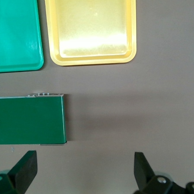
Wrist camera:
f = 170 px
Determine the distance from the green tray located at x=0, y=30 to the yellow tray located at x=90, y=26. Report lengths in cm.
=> Roughly 29.0 centimetres in a straight line.
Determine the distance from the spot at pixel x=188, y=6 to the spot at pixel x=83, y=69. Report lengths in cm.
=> Roughly 37.3 centimetres in a straight line.
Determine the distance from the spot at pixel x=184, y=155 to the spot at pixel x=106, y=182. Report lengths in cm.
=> Roughly 29.8 centimetres in a straight line.
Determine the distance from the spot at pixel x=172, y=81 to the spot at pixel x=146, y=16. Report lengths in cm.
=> Roughly 21.9 centimetres in a straight line.
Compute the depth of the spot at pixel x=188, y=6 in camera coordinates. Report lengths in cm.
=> It's about 49.3 centimetres away.
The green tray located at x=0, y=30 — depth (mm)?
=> Its depth is about 527 millimetres.
